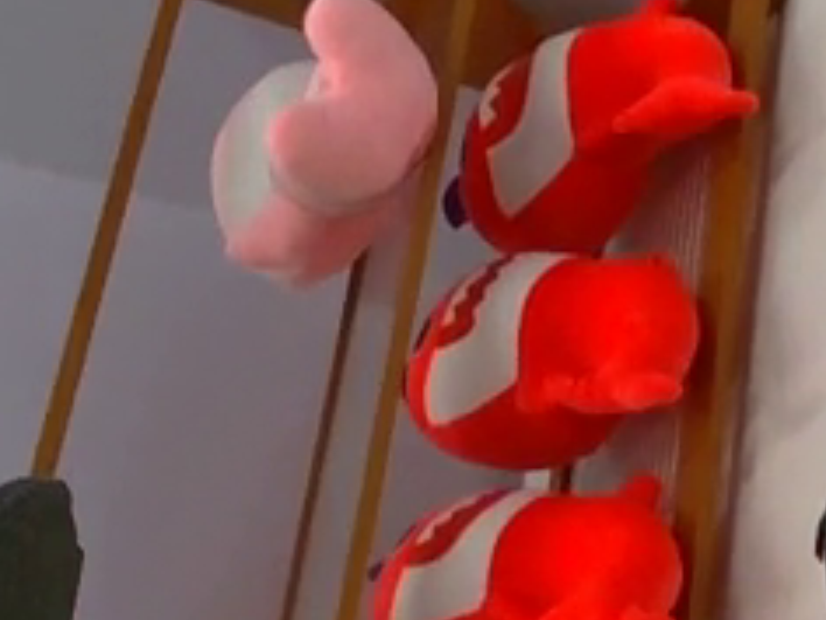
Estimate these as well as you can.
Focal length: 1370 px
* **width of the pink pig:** 140 millimetres
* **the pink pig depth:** 604 millimetres
